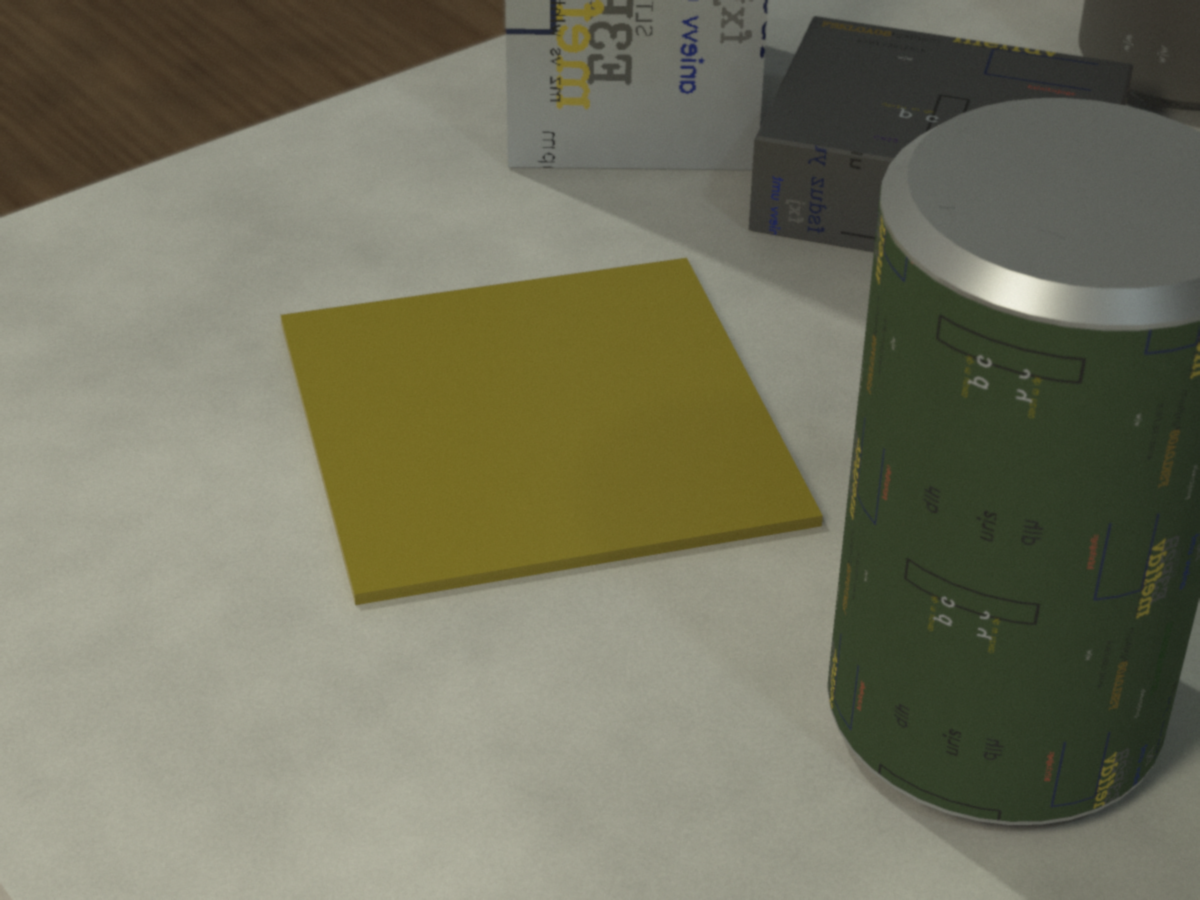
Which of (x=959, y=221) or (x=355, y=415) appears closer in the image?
(x=959, y=221)

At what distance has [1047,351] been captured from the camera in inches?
13.55

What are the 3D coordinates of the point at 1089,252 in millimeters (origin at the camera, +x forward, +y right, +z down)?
(348, 77, -31)

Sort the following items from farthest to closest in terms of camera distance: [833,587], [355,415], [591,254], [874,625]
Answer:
[591,254] > [355,415] > [833,587] > [874,625]

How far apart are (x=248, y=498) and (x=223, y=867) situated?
10.5cm

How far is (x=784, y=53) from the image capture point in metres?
0.646

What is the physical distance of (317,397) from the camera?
0.511m

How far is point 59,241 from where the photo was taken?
1.853 feet

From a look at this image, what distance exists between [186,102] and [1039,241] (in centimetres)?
161.9

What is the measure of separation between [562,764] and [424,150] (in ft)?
0.750

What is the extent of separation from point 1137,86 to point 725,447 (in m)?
0.199

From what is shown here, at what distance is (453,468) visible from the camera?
491 mm

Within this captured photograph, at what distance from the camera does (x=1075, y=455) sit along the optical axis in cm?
35.5

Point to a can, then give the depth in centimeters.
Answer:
(1025, 462), 35.8 centimeters

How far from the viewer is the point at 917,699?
1.314 ft

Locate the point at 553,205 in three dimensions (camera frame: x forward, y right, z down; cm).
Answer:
(58.1, -1.2, -6.4)

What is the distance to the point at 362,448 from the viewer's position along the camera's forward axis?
1.628ft

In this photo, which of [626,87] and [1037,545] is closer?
[1037,545]
